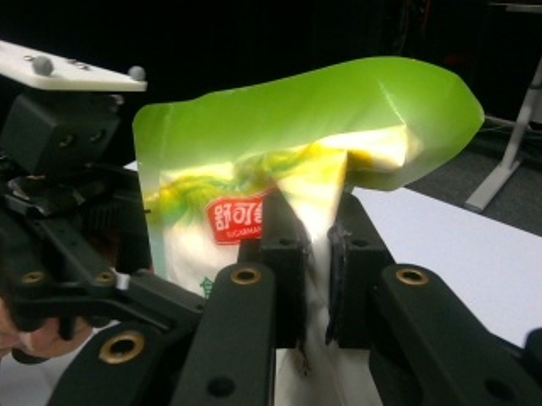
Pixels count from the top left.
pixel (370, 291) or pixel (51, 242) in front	Pixel (370, 291)
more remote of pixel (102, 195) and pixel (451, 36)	Pixel (451, 36)
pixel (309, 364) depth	3.4 inches
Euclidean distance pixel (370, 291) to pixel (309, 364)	0.9 inches
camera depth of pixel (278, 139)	5.1 inches
